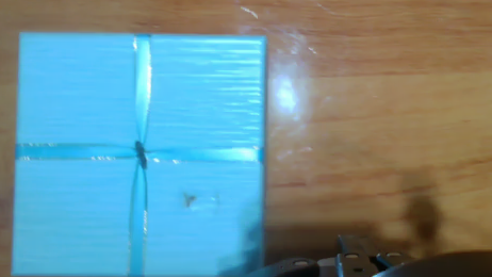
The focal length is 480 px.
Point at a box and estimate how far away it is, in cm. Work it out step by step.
Pixel: (140, 146)
Opposite edges: (16, 154), (263, 157)
Size in the image = √((263 − 16)² + (157 − 154)²) = 247 px
Real size ≈ 14.9 cm
Depth = focal length × real size / size in the image = 480 × 14.9 / 247 = 29.0 cm
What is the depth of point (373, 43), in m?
0.374
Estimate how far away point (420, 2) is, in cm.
37.5
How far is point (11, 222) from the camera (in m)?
0.366
